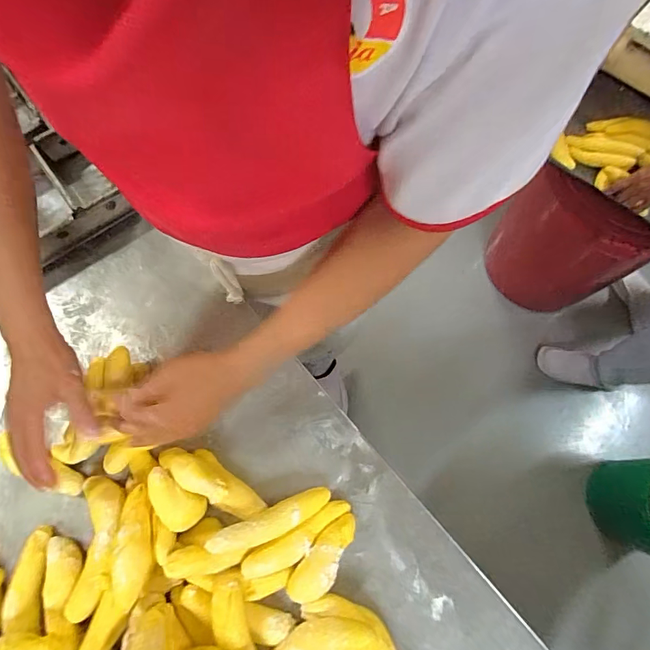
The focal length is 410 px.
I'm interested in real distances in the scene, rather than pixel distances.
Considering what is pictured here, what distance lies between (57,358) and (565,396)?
1.41 m

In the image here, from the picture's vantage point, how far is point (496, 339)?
4.743ft

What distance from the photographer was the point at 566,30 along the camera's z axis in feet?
0.57

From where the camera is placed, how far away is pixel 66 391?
42.6 centimetres

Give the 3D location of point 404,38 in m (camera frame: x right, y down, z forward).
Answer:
(0.038, -0.135, 0.193)

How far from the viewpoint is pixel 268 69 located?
19.6 cm

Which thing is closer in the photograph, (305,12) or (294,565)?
(305,12)

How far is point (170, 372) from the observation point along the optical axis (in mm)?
445

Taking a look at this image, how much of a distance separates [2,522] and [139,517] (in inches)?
7.94

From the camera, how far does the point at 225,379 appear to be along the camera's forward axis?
45.1cm

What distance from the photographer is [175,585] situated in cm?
46.5

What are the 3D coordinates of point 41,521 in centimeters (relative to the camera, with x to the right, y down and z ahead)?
(-34.7, 24.0, 50.3)

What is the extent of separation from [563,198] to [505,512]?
1038 millimetres

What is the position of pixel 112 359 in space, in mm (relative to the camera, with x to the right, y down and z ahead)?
(-265, 43, 513)

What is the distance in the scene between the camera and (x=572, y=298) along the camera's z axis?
4.232 feet

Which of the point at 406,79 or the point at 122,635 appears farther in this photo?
the point at 122,635

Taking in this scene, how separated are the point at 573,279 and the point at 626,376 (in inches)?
12.70

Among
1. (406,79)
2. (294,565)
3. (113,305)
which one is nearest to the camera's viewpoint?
(406,79)

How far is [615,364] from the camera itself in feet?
4.18

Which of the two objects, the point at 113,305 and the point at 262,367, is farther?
the point at 113,305

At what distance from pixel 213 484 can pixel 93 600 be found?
184 millimetres

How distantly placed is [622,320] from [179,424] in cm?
148.5

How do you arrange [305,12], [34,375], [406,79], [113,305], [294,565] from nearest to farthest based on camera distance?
[305,12], [406,79], [34,375], [294,565], [113,305]
